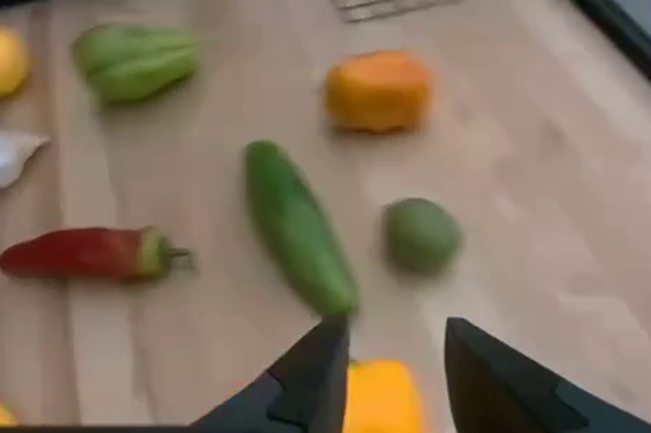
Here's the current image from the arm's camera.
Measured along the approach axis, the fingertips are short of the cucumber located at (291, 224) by 8.0 inches.
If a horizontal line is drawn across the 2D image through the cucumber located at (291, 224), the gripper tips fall below it.
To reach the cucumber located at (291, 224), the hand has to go left.
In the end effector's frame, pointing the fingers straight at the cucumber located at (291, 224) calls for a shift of 2.3 inches left and 1.3 inches down.
